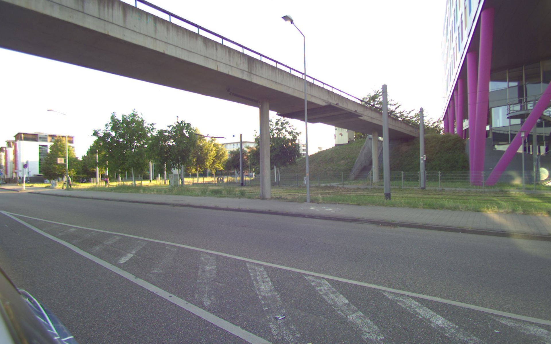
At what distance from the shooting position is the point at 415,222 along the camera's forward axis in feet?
28.6

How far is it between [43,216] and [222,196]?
914 cm

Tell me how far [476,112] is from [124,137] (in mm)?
32455

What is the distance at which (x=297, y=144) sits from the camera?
33.2 m

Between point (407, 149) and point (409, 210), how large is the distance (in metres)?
29.2

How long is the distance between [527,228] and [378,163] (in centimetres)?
2478

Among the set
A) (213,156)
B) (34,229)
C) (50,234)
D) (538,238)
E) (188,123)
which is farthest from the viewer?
(213,156)

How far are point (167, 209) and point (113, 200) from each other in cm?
703

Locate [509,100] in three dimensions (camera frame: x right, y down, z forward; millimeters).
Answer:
(24517, -7105, 29492)

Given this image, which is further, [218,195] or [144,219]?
[218,195]

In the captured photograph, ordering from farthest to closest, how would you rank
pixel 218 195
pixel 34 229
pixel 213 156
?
pixel 213 156
pixel 218 195
pixel 34 229

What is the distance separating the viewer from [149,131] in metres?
28.3

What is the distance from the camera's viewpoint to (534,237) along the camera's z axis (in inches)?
269

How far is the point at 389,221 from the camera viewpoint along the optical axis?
890cm

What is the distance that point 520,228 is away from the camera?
7.47 m

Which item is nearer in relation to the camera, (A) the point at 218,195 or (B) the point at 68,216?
(B) the point at 68,216

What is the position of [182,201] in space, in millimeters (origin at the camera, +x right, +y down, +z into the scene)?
(-5200, 1743, 16812)

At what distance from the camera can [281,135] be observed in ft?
116

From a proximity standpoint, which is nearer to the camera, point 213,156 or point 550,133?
point 550,133

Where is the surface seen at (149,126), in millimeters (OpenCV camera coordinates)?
(-12698, -4573, 29981)

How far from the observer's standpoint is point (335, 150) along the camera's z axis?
45342 millimetres

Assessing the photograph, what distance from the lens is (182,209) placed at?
1378cm

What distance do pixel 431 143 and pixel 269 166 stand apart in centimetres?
2697
